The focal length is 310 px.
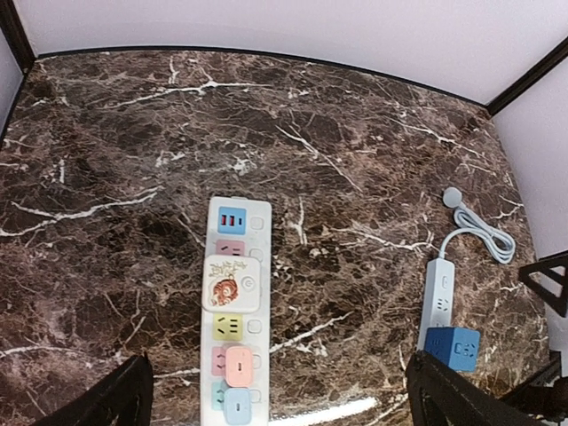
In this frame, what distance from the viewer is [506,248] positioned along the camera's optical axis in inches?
20.18

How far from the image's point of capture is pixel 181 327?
339mm

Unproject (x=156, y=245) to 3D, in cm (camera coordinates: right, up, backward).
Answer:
(-15.2, -4.0, -36.5)

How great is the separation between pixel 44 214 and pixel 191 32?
40.1cm

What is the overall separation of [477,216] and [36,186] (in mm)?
754

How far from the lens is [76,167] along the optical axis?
367 mm

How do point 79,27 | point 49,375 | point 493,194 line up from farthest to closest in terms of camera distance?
point 493,194, point 79,27, point 49,375

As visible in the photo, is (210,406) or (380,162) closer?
(210,406)

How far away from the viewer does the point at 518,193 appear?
614mm

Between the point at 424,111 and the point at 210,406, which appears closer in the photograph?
the point at 210,406

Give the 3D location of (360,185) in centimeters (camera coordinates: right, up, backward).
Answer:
(13.5, 4.5, -47.5)

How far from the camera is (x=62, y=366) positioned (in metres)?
0.279

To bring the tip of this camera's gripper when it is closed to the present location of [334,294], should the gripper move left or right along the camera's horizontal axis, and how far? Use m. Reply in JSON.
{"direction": "right", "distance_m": 0.076}

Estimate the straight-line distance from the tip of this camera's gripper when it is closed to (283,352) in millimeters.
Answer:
294

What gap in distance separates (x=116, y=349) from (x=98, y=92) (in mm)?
388

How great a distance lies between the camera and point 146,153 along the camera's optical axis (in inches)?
15.82

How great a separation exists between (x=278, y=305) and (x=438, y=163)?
0.425 m

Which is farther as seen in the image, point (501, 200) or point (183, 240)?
point (501, 200)

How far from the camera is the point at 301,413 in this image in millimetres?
336

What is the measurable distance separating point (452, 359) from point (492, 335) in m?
0.230

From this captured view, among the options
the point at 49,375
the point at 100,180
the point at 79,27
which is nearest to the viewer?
the point at 49,375

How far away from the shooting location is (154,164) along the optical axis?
0.399m

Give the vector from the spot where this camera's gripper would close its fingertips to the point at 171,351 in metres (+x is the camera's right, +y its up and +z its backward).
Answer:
(-0.128, -0.110, -0.234)

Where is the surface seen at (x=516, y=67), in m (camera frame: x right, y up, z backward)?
(0.642, 0.391, -0.574)

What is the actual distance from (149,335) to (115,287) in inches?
2.87

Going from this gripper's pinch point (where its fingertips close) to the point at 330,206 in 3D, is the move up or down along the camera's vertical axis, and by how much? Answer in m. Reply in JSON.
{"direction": "up", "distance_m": 0.065}

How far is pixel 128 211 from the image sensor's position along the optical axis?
36.8cm
